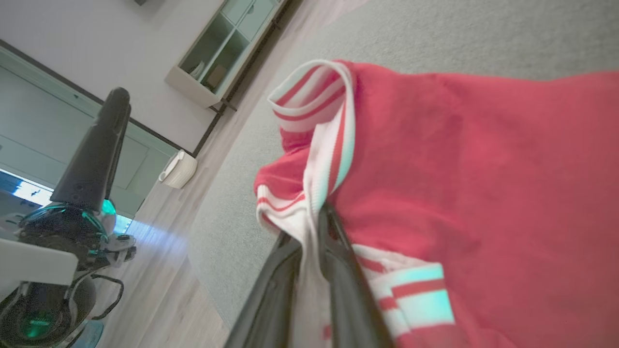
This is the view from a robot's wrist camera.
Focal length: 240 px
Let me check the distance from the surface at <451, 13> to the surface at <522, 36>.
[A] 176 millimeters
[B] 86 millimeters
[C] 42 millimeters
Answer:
[B] 86 millimeters
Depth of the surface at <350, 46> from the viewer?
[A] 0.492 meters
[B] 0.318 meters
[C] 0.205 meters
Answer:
[B] 0.318 meters
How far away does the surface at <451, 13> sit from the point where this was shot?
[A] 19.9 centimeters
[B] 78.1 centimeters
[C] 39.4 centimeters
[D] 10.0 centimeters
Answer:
[A] 19.9 centimeters
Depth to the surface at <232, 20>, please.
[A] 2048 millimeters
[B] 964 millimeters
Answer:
[A] 2048 millimeters
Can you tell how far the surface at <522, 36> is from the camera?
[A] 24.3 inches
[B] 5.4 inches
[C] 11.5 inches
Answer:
[B] 5.4 inches
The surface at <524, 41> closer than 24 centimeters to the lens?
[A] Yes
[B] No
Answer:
[A] Yes
